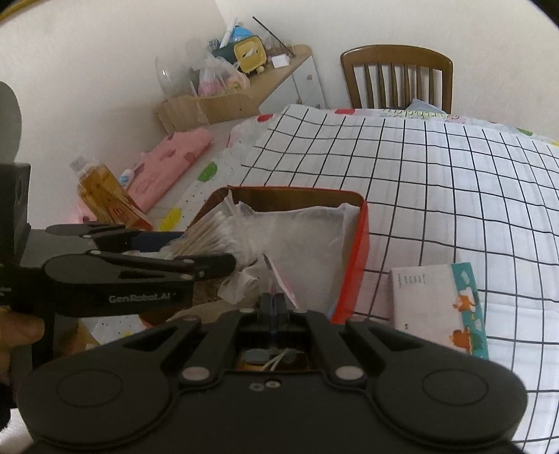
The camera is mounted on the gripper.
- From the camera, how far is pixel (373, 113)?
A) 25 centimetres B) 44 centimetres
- B)
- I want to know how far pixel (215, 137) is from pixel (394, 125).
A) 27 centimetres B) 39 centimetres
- B)
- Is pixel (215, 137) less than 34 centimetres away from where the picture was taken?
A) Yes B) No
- B)
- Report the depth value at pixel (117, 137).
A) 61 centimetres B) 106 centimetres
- A)
